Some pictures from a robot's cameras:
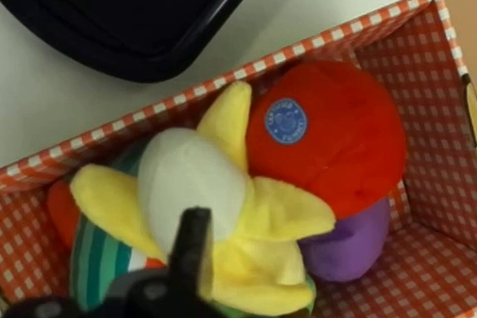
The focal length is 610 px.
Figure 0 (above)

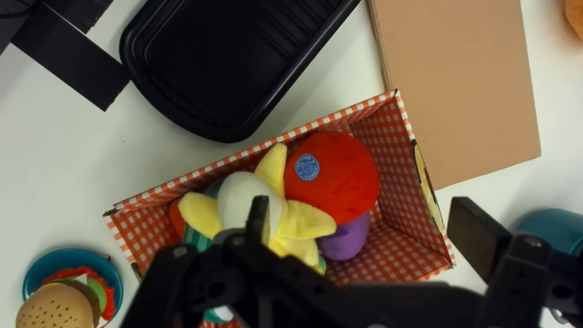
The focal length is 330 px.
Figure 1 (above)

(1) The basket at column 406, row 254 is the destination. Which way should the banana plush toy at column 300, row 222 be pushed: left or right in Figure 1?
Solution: right
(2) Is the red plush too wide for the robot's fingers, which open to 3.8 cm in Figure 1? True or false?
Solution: true
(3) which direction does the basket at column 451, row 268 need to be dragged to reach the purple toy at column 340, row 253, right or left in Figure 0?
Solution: left
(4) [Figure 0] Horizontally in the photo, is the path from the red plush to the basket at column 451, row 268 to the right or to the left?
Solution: right
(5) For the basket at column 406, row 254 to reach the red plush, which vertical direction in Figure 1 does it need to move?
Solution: up
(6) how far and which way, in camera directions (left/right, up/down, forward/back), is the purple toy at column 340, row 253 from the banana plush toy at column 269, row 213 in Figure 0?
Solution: 4.2 cm right; 3.1 cm down; 8.0 cm forward
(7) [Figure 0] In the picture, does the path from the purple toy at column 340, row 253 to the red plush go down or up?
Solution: up
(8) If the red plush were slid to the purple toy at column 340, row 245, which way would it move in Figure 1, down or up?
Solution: down
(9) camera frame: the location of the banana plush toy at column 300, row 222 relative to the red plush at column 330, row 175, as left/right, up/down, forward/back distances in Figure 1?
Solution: 2.3 cm left; 3.4 cm down; 0.7 cm back
